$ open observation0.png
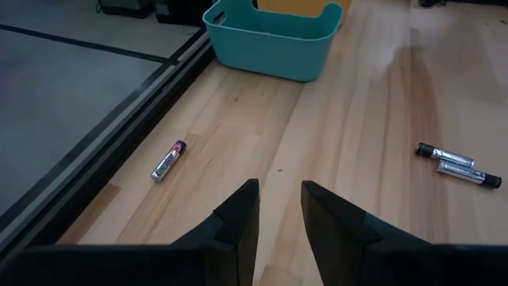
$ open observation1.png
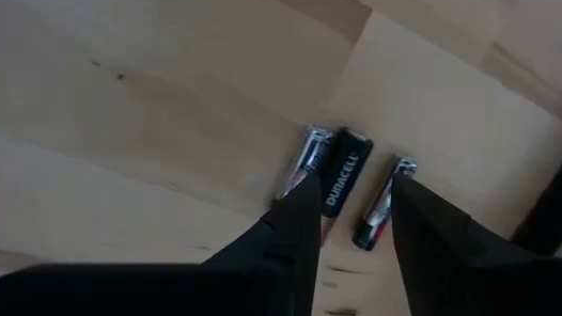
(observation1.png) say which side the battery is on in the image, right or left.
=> right
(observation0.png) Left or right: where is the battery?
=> left
